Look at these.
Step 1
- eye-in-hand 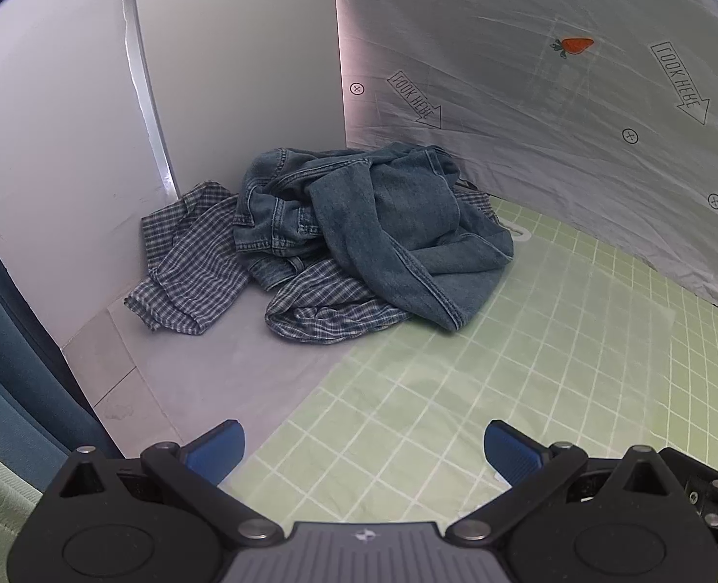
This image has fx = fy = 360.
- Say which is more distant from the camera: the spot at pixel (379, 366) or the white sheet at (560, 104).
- The white sheet at (560, 104)
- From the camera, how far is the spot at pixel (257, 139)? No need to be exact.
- 0.56 m
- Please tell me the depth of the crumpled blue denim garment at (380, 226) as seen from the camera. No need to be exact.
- 0.42 m
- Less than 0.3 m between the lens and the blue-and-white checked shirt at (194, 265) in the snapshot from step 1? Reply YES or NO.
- NO
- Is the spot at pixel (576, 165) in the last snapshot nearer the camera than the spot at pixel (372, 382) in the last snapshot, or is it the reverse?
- The spot at pixel (372, 382) in the last snapshot
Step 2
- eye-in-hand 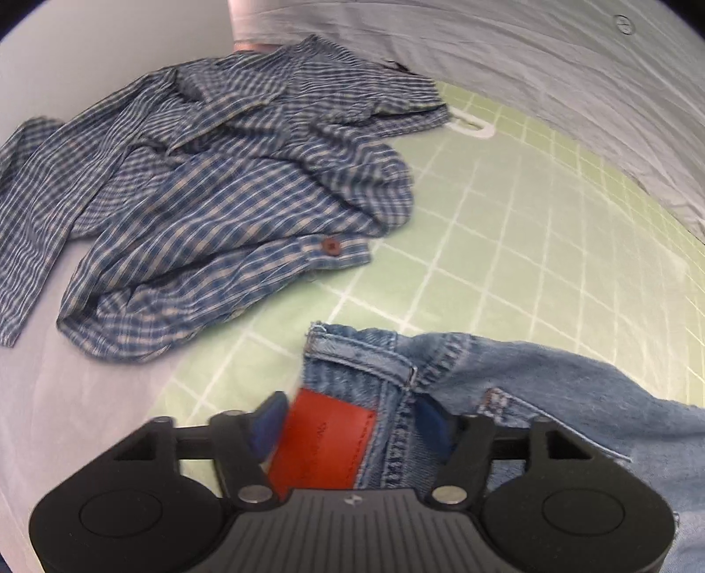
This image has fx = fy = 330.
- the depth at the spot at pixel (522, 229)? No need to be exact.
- 0.23 m
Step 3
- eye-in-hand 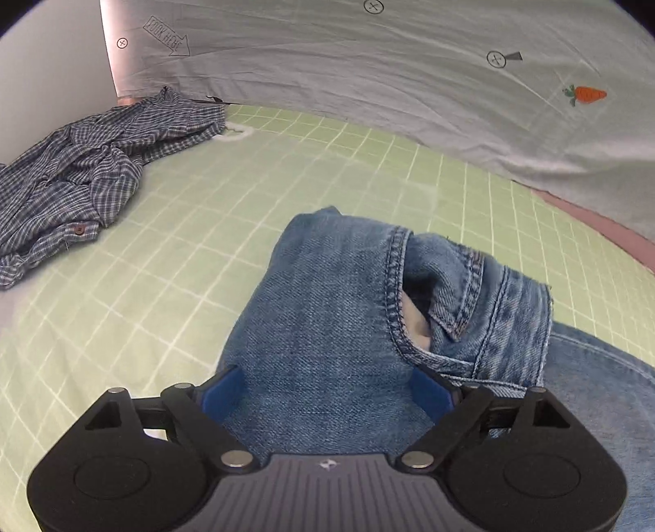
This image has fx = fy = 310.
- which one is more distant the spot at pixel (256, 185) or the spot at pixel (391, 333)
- The spot at pixel (256, 185)
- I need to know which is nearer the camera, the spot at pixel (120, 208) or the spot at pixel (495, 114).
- The spot at pixel (120, 208)
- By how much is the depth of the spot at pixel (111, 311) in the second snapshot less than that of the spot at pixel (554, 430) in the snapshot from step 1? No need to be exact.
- 0.14 m
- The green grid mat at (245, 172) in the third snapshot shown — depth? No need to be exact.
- 0.33 m
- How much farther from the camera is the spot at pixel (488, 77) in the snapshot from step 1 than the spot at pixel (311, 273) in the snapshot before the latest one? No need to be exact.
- 0.35 m
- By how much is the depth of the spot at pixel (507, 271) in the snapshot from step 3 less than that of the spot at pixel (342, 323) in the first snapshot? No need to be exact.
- 0.23 m
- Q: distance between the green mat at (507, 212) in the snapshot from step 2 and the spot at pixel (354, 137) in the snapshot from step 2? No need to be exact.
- 0.14 m
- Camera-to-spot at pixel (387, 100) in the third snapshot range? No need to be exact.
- 0.40 m
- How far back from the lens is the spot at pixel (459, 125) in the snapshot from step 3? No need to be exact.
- 0.38 m
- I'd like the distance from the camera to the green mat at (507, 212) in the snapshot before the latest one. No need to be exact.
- 0.24 m
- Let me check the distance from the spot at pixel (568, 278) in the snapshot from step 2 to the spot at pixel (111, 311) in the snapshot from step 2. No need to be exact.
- 0.32 m
